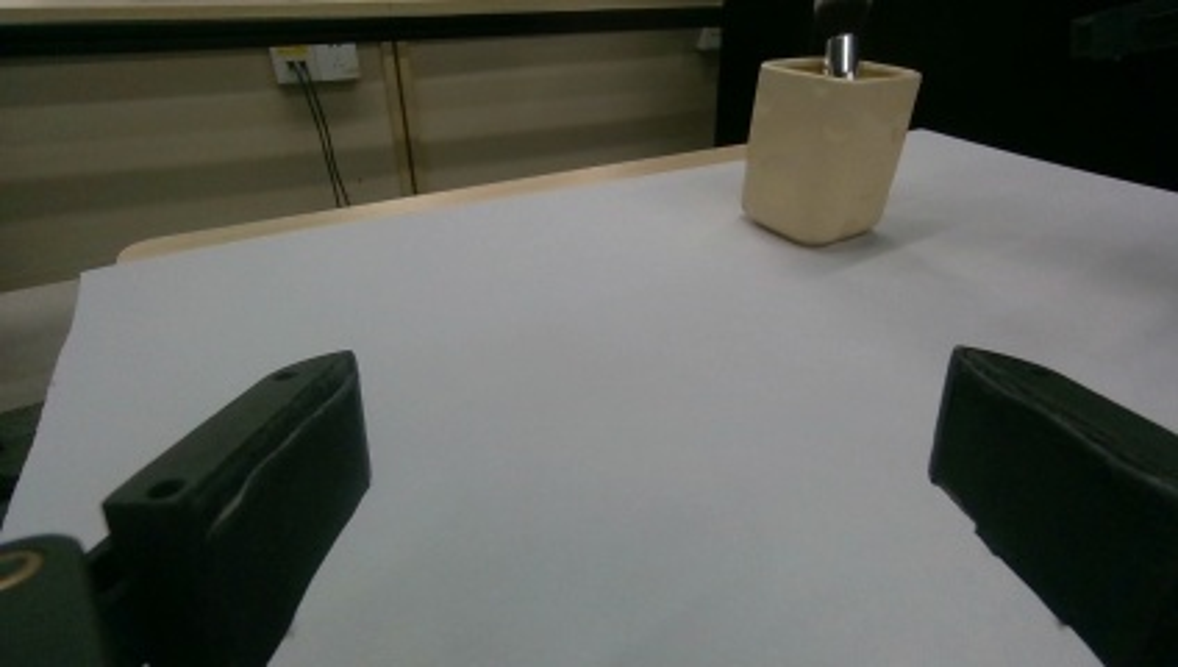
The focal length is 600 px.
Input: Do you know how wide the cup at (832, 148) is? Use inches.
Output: Roughly 3.8 inches.
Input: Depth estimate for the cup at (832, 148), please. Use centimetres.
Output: Roughly 36.4 centimetres.
